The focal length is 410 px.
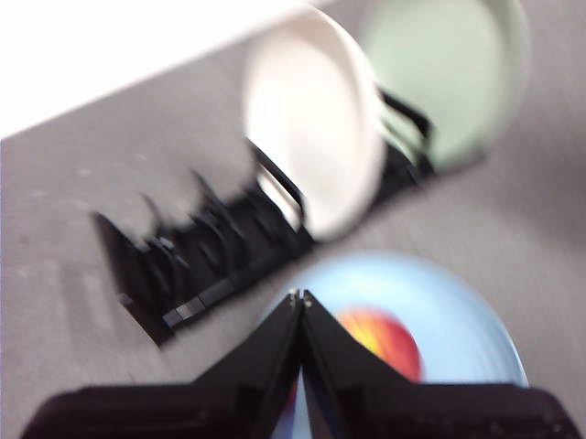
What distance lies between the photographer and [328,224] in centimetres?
37.8

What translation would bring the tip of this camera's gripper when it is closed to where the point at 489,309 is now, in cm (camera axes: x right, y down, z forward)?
(15.8, 4.8, 21.4)

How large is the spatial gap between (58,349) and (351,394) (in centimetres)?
41.7

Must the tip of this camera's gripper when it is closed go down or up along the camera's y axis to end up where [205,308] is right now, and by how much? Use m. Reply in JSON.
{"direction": "down", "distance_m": 0.054}

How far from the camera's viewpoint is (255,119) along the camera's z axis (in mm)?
466

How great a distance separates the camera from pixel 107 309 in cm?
41.9

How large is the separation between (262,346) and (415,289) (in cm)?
30.4

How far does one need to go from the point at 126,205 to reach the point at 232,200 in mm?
144

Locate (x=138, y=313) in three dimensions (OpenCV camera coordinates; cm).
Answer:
(-13.0, 7.6, 33.8)

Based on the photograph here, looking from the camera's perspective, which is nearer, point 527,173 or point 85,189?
point 527,173

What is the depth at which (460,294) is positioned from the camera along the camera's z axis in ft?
1.17

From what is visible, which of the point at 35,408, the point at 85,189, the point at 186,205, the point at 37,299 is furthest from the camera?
the point at 85,189

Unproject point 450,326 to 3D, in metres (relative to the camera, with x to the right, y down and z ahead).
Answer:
(0.125, 0.088, 0.344)

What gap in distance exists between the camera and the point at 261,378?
80 mm

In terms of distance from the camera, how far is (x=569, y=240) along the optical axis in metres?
0.39

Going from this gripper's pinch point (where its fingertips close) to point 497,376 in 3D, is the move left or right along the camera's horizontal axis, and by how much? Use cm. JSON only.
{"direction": "right", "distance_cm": 14.7}

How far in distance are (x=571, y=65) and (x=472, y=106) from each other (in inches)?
11.04

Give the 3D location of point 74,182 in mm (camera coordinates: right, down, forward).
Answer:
(-309, -52, 574)

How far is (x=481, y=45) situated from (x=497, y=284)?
23.4 cm

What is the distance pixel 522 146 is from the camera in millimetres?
483

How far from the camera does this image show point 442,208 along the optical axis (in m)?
0.44

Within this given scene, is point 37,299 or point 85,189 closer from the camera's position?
point 37,299

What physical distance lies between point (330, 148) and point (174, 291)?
0.20 meters

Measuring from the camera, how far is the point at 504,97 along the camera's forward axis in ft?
1.25

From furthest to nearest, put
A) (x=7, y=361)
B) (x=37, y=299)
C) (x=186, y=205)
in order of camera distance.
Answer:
(x=186, y=205) > (x=37, y=299) > (x=7, y=361)

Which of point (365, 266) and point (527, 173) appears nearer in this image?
point (365, 266)

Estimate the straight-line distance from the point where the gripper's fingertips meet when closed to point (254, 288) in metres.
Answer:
0.28
